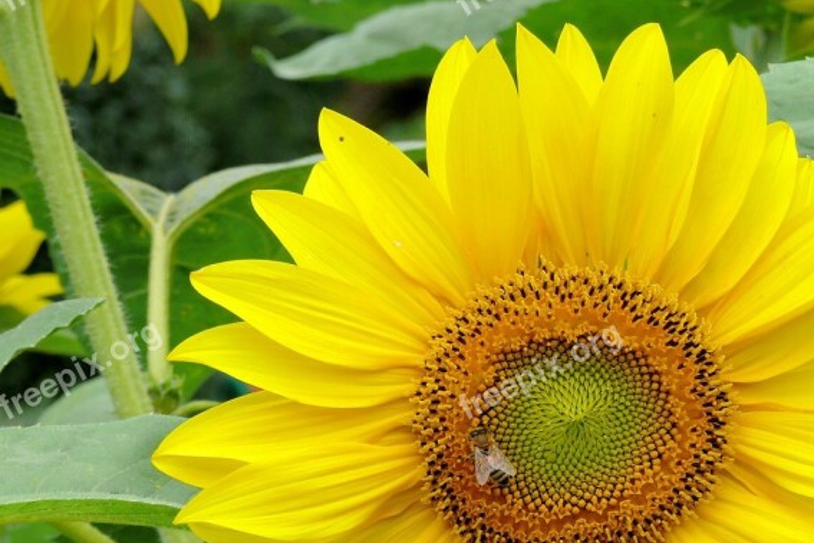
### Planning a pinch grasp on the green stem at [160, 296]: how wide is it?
0.6 cm

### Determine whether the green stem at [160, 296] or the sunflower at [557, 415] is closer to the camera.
the sunflower

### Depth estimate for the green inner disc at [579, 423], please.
49.4 cm

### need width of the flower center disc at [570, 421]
6.6 cm

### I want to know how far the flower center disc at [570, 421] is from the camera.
49.3 cm

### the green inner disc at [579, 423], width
3.9 cm

